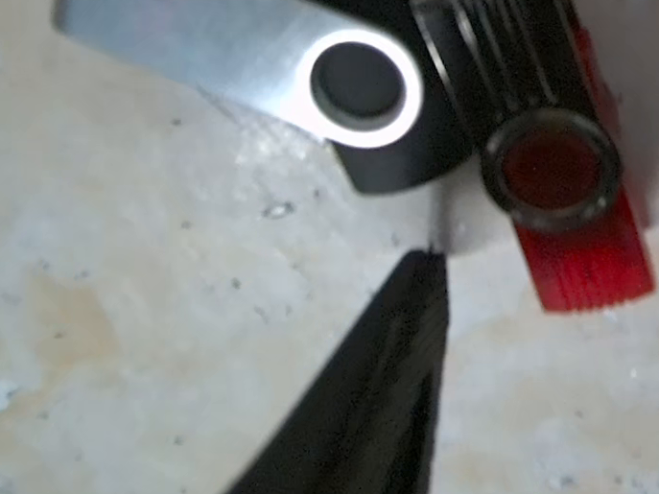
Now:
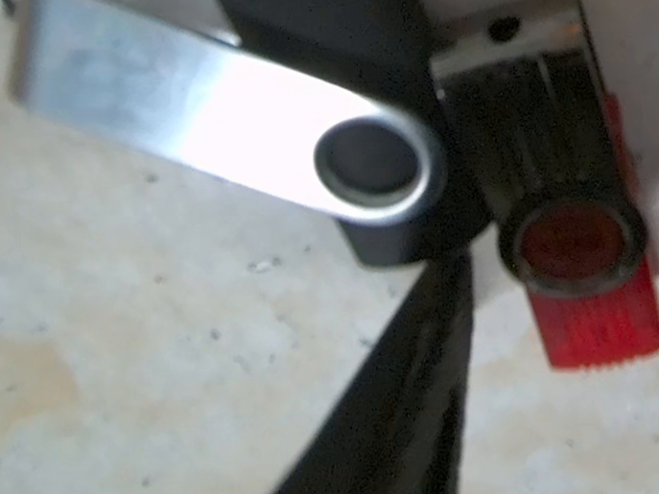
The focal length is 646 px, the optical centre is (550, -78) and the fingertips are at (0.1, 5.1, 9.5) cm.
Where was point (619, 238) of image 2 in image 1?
[594, 165]
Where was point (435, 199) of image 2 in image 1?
[419, 122]
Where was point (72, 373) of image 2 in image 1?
[111, 321]
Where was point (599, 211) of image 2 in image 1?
[573, 136]
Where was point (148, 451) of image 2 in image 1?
[179, 406]
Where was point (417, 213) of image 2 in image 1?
[404, 137]
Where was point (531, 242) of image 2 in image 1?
[512, 168]
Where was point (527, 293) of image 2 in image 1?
[514, 225]
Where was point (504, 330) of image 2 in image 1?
[502, 283]
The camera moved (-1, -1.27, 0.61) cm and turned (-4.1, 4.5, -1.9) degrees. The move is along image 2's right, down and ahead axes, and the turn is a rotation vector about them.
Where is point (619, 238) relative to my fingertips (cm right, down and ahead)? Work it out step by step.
Match in image 1: (594, 165)
Lens distortion: small
Corrected for the turn = (594, 165) rotated by (4.1, -4.5, 1.9) degrees = (536, 114)
Shift in y = 114 - 238 = -124 px
Pixels from centre = 114 - (-78) = 192 px
Depth = (focal length * move down - pixels from centre * move ahead) / shift = (646 * (-1.27) - 192 * 0.61) / (-124) = (-820.42 - 117.12) / (-124) = -937.54 / (-124) = 7.6 cm
Right of the camera ~ 0.8 cm
Down from the camera ~ 3.5 cm
Offset = (right, down, depth) - fingertips = (0.8, 3.5, 7.6) - (0.1, 5.1, 9.5) = (0.7, -1.6, -1.9) cm
Would the fingertips close on that exact spot? no
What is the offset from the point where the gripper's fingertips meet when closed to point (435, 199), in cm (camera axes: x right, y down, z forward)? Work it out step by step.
Match in image 1: (419, 122)
Lens distortion: small
Corrected for the turn = (419, 122) rotated by (4.1, -4.5, 1.9) degrees = (362, 70)
Shift in y = 70 - 199 = -129 px
Pixels from centre = 70 - (-78) = 148 px
Depth = (focal length * move down - pixels from centre * move ahead) / shift = (646 * (-1.27) - 148 * 0.61) / (-129) = (-820.42 - 90.28) / (-129) = -910.7 / (-129) = 7.1 cm
Right of the camera ~ -1.3 cm
Down from the camera ~ 2.8 cm
Offset = (right, down, depth) - fingertips = (-1.3, 2.8, 7.1) - (0.1, 5.1, 9.5) = (-1.4, -2.3, -2.4) cm
Would the fingertips close on that exact spot? no
